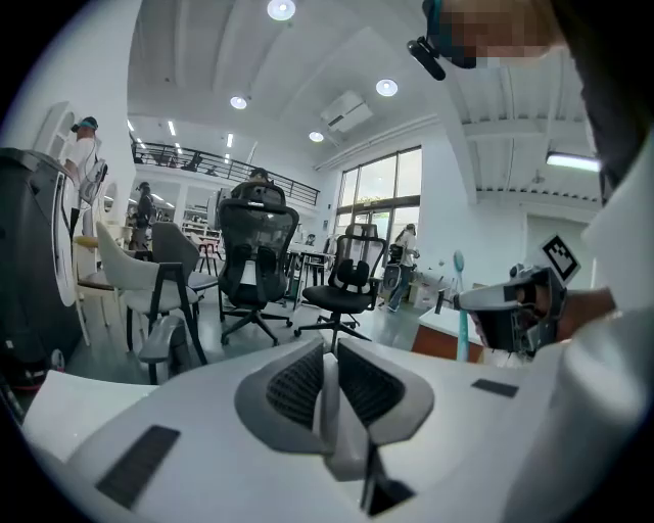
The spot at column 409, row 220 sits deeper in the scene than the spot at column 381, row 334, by 2.24 m.
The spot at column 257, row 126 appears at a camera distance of 4.48 m.
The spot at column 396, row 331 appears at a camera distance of 1.68 m.
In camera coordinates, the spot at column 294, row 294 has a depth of 2.08 m.
